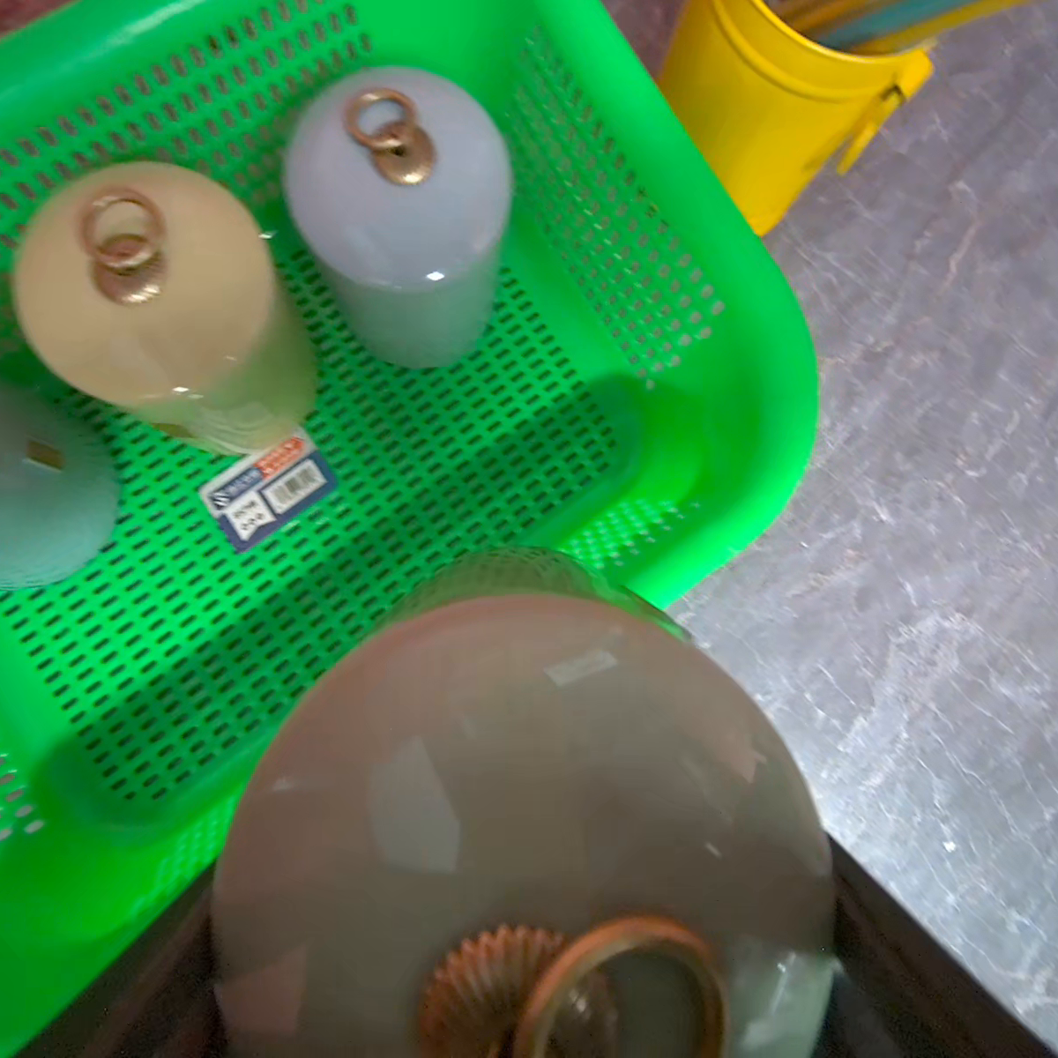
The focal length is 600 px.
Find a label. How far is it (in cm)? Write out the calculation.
Position in the image: (278, 482)
Edge pixels: (218, 523), (320, 453)
Span in pixels = √((320 − 218)² + (523 − 453)²) = 124 px
True span ≈ 5.5 cm
Depth = focal length × true span ÷ span in pixels = 600 × 5.5 ÷ 124 = 26.6 cm
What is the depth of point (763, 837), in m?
0.071
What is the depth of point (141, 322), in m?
0.191
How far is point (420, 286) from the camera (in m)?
0.212
